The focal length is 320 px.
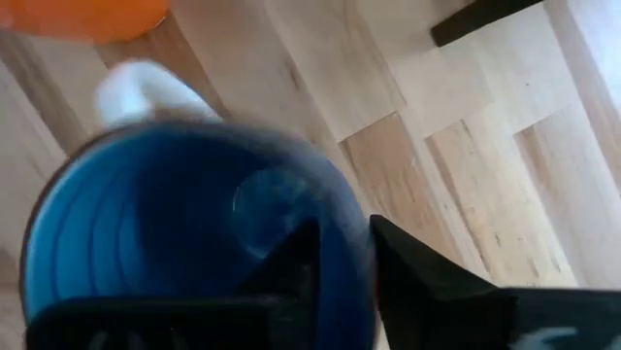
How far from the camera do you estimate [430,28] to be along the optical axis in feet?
0.555

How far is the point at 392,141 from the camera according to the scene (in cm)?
17.6

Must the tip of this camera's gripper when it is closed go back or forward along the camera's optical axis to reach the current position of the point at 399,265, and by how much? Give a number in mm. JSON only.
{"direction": "back", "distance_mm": 34}

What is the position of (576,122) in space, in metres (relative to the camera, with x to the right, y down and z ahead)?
(0.149, -0.031, 0.180)

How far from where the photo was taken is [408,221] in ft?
0.598

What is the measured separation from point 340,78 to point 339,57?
1.1cm

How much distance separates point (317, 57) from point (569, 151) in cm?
15.4

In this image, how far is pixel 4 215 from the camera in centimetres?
17.1

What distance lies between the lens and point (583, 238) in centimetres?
18.9

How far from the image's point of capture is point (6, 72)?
0.533ft

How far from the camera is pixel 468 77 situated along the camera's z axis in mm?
174

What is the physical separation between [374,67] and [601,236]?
0.171m

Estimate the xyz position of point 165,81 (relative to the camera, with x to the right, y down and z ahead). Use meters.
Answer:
(-0.080, -0.050, 0.166)

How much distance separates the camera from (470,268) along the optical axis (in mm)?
188

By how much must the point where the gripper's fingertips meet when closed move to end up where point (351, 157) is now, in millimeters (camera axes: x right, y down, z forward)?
(9, -29, 67)

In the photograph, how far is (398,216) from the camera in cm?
18.2

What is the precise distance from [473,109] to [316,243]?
13.8 centimetres

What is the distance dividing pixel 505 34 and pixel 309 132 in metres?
0.120

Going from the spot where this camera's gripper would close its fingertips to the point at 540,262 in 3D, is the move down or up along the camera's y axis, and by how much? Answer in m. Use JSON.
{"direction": "down", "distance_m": 0.033}

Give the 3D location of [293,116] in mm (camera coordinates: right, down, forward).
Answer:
(-13, -33, 172)

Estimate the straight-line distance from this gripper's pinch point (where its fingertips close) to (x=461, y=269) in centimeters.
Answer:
4.5

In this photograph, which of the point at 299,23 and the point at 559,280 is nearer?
the point at 299,23

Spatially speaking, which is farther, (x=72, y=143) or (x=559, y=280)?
(x=559, y=280)

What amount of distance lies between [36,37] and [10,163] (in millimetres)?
68
